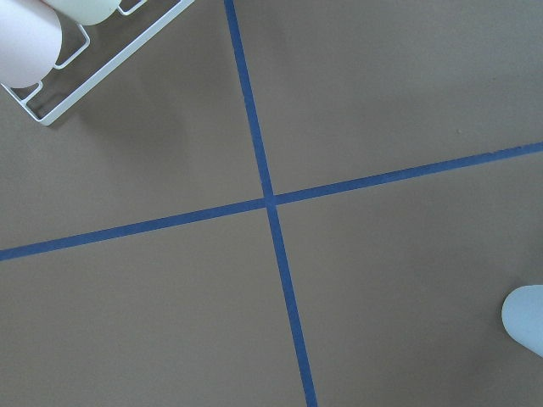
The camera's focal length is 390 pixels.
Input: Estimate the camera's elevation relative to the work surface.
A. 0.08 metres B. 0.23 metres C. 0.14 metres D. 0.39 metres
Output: D
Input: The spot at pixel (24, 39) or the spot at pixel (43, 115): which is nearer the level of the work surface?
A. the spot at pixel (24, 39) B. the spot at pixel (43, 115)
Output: B
